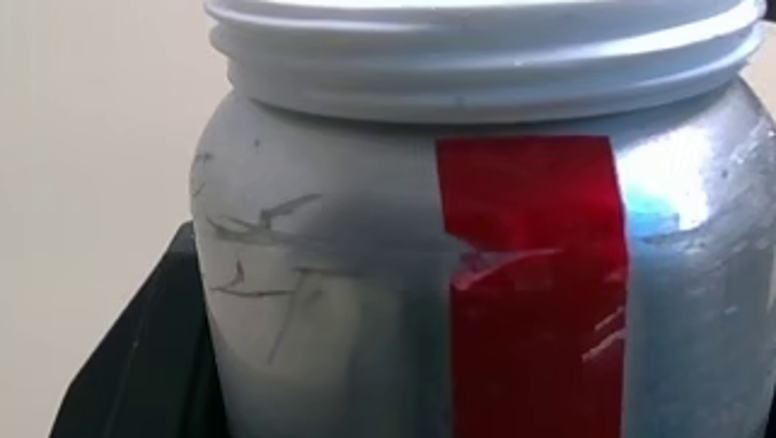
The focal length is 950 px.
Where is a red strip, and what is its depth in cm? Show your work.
Location: (540, 281)
Edges: (452, 370), (621, 362)
Size in the image = √((621 - 452)² + (370 - 362)²) = 169 px
True size ≈ 1.3 cm
Depth = focal length × true size / size in the image = 950 × 1.3 / 169 = 7.3 cm
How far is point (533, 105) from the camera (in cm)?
7.2
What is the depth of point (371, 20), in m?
0.07
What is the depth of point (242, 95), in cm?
8.3
